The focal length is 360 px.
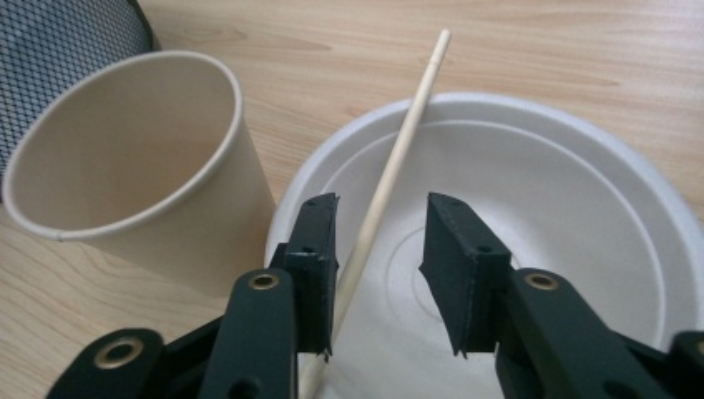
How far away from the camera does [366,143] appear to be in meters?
0.149

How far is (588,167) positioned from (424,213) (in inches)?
2.74

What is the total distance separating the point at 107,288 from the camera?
181mm

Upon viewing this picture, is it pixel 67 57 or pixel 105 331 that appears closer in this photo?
pixel 105 331

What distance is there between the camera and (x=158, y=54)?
0.130 metres

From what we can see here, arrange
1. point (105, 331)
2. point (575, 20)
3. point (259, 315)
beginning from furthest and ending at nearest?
1. point (575, 20)
2. point (105, 331)
3. point (259, 315)

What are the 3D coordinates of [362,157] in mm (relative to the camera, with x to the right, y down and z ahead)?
(5, -17, 149)

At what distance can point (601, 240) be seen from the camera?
5.09 inches

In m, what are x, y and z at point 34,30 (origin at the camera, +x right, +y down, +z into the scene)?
(-0.162, -0.086, 0.183)

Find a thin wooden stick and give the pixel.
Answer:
(391, 175)

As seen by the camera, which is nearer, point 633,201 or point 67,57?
point 633,201

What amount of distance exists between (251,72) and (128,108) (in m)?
0.133

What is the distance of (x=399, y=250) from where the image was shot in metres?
0.166

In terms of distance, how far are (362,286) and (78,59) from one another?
0.204m

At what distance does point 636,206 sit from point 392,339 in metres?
0.099

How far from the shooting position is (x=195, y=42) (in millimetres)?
290

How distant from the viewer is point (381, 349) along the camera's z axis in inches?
5.61

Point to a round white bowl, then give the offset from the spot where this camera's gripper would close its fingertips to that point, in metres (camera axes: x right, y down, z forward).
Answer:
[583,206], offset (0.079, -0.004, 0.023)

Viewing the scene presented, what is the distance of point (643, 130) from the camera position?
185 mm
